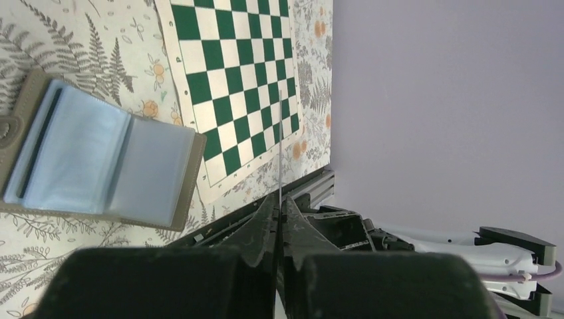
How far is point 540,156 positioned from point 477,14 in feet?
1.152

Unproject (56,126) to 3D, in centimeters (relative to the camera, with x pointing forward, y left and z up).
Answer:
(21.4, 17.2, 2.7)

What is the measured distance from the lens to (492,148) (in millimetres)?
676

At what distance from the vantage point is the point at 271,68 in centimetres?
50.3

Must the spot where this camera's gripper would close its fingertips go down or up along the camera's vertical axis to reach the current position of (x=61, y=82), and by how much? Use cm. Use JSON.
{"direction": "up", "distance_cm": 8.0}

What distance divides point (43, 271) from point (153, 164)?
0.116 m

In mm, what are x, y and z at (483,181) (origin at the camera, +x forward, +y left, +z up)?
(696, -493, -45)

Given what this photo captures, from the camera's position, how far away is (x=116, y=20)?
0.259m

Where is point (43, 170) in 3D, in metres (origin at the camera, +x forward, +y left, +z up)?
(0.208, 0.176, -0.006)

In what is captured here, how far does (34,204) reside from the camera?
0.205 metres

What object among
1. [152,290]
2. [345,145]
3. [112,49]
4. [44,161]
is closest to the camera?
[152,290]

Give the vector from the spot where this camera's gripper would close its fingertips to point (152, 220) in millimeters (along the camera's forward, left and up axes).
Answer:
(105, 115, -33)

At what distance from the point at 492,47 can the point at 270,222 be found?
77.6cm

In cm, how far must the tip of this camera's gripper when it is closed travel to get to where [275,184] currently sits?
40.8

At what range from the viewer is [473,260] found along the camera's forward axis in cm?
36.8

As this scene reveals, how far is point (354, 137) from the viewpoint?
822 mm

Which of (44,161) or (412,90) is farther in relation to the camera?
(412,90)

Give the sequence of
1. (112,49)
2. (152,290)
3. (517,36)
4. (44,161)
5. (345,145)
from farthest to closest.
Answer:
(345,145), (517,36), (112,49), (44,161), (152,290)

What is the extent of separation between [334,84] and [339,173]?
0.264 metres

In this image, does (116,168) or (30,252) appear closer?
(30,252)

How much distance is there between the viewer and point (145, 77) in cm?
29.0

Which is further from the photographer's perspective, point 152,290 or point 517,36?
point 517,36

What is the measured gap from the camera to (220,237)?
420 millimetres

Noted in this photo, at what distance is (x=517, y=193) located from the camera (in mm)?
669

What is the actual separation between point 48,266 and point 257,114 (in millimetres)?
332

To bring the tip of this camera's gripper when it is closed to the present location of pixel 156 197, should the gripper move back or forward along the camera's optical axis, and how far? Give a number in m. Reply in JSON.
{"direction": "forward", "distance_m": 0.106}
